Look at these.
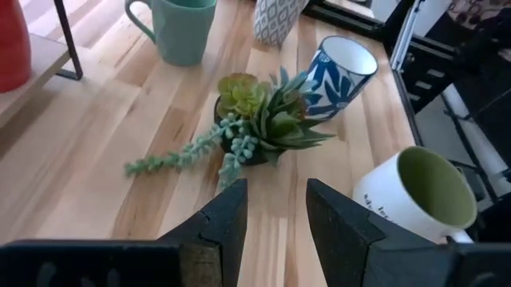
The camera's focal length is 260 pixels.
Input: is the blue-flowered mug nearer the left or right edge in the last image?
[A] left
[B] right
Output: [B] right
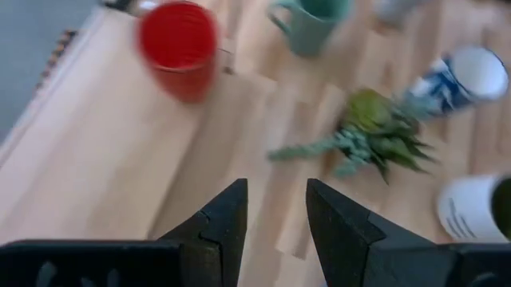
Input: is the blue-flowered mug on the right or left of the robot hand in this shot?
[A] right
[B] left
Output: [A] right
